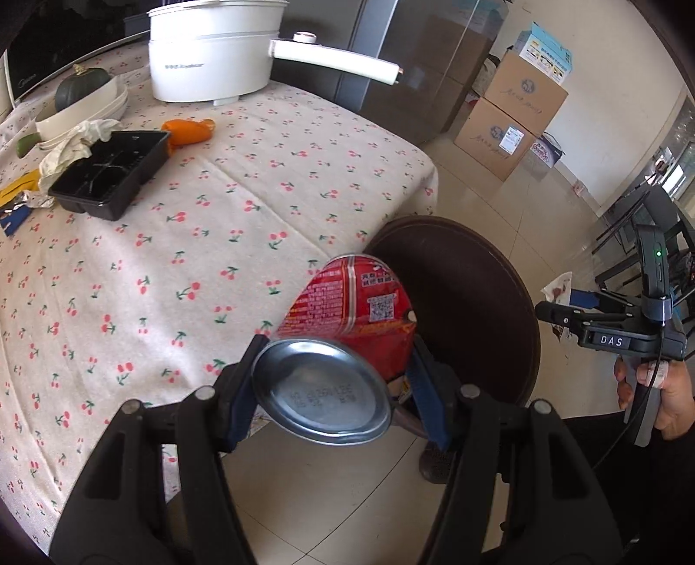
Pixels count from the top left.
(1) If I'm looking through this camera, how far away is the spot at pixel x=393, y=250?
A: 691 mm
B: 1498 mm
C: 319 mm
Solution: C
(2) If I'm looking through this camera, how far away is the spot at pixel x=472, y=236?
A: 669 mm
B: 151 mm
C: 318 mm
D: 1407 mm
Solution: C
(3) If I'm looking through this camera, how far away is the spot at pixel x=223, y=439?
A: 200 mm
B: 110 mm
C: 61 mm
Solution: C
(4) If I'm looking through this camera, how far away is the spot at pixel x=287, y=117?
A: 143 mm
B: 328 mm
C: 217 mm
D: 498 mm
Solution: B
(5) If I'm looking through this camera, how far away is the spot at pixel x=180, y=327?
A: 668 mm
B: 1418 mm
C: 148 mm
D: 315 mm
Solution: C
(6) If I'm looking through this camera, how far away is the spot at pixel x=323, y=73?
A: 467 mm
B: 253 mm
Solution: A
(7) Could you estimate how far the spot at pixel x=534, y=257 is from the camera?
A: 826 mm
B: 458 mm
Solution: A
